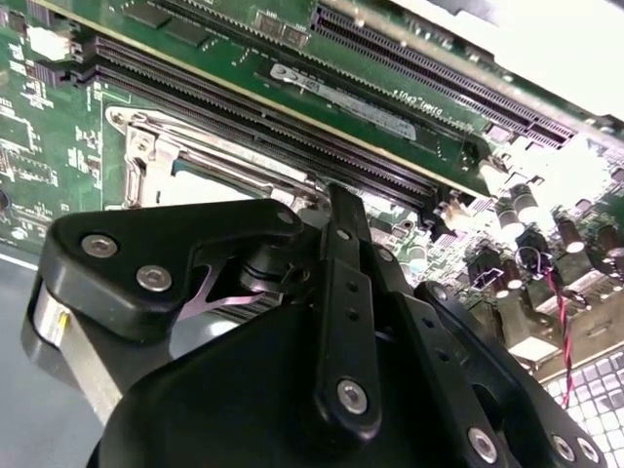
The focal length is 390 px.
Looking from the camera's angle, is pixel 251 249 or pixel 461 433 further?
pixel 251 249

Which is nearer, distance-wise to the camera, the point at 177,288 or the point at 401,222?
the point at 177,288

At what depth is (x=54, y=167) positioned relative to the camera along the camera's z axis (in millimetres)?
175

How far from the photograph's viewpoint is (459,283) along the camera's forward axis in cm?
18.9

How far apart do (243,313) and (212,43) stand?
0.523 ft

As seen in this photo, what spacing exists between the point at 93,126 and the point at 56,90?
17 mm

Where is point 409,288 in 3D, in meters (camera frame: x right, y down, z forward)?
(0.029, 0.016, 0.114)

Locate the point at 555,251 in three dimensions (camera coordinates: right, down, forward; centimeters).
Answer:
(10.5, 0.8, 16.4)

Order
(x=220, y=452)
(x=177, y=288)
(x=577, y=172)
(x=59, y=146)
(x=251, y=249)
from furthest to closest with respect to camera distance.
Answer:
(x=59, y=146) > (x=577, y=172) > (x=251, y=249) > (x=177, y=288) > (x=220, y=452)

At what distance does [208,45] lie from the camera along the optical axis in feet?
0.36

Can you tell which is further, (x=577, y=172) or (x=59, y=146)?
(x=59, y=146)

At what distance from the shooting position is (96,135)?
0.520 ft

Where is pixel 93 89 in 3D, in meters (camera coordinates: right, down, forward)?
(-0.082, -0.054, 0.144)

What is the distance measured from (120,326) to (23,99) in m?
0.14

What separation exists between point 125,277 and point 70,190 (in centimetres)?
14.4

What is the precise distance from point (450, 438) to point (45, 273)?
0.08 metres

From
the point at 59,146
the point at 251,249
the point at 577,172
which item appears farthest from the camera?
the point at 59,146

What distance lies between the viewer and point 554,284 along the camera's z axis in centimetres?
15.0

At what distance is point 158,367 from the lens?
0.226ft

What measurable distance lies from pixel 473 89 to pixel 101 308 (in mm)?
112

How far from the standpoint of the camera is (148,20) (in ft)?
0.34

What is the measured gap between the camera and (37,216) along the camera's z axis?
20.1cm

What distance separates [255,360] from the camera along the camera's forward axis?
69 millimetres
